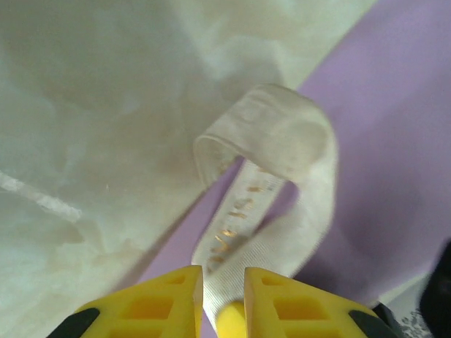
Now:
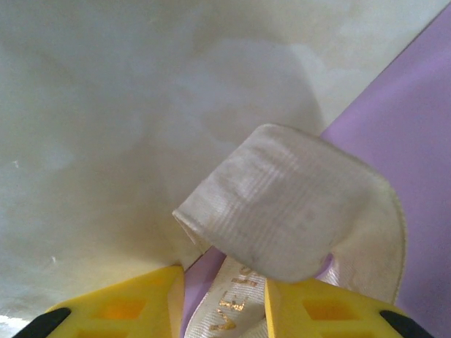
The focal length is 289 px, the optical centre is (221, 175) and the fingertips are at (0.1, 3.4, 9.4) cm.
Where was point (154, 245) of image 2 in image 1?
[176, 180]
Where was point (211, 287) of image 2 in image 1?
[213, 218]
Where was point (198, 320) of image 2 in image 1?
[203, 245]
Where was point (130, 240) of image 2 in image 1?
[161, 174]
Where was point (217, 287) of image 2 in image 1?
[217, 219]
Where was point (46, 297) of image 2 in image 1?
[94, 222]
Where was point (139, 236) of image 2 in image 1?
[167, 171]
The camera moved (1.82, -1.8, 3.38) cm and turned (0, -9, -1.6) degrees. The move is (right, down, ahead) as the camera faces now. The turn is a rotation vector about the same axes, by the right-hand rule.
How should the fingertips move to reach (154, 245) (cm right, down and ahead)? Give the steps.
In image 1: (176, 180)
Lens distortion: small
With the camera's turn undone = (176, 180) rotated by (0, 9, 1.6) degrees = (222, 179)
Disparity in x = 222 − 154 = 68 px
Pixels from centre = 222 − 221 = 1 px
Depth = (focal length × move right − pixels from centre × move ahead) ÷ disparity = (289 × 1.82 − 1 × 3.38) ÷ 68 = (525.98 − 3.38) ÷ 68 = 522.6 ÷ 68 = 7.7 cm
Right of the camera = (x − centre x) × depth ÷ focal length = (154 − 221) × 7.7 ÷ 289 = -1.8 cm
Down from the camera = (y − centre y) × depth ÷ focal length = (245 − 175) × 7.7 ÷ 289 = 1.9 cm
Offset = (right, down, depth) − fingertips = (-1.8, 1.9, 7.7) − (0.1, 3.4, 9.4) = (-1.9, -1.5, -1.7) cm
Would closing now pinch that exact spot? no
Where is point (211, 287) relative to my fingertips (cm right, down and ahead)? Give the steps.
In image 1: (213, 218)
Lens distortion: small
With the camera's turn undone = (213, 218) rotated by (0, 9, 1.6) degrees = (257, 219)
Disparity in y = 219 − 287 = -68 px
Pixels from centre = 219 − 175 = 44 px
Depth = (focal length × move down − pixels from centre × move ahead) ÷ disparity = (289 × (-1.8) − 44 × 3.38) ÷ (-68) = (-520.2 − 148.72) ÷ (-68) = -668.92 ÷ (-68) = 9.8 cm
Right of the camera = (x − centre x) × depth ÷ focal length = (211 − 221) × 9.8 ÷ 289 = -0.3 cm
Down from the camera = (y − centre y) × depth ÷ focal length = (287 − 175) × 9.8 ÷ 289 = 3.8 cm
Offset = (right, down, depth) − fingertips = (-0.3, 3.8, 9.8) − (0.1, 3.4, 9.4) = (-0.4, 0.4, 0.4) cm
Would closing now pinch that exact spot? yes
